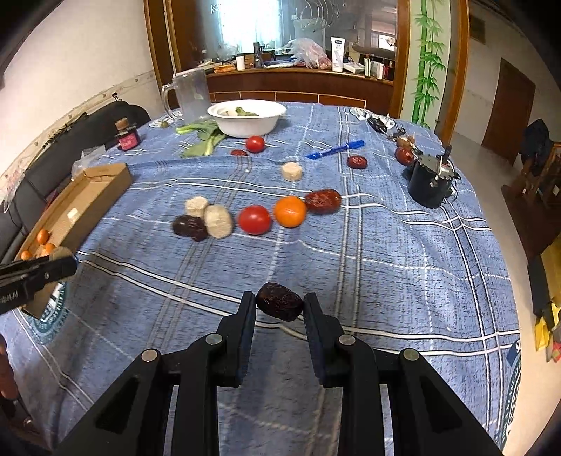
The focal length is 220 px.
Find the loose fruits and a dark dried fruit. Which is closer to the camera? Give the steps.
Loose fruits: pixel (255, 217), depth ≈ 20.6 cm
Dark dried fruit: pixel (279, 301), depth ≈ 11.4 cm
Depths: 11.4 < 20.6
Answer: dark dried fruit
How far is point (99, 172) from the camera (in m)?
0.323
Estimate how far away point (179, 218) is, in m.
0.219
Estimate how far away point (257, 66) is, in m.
0.836
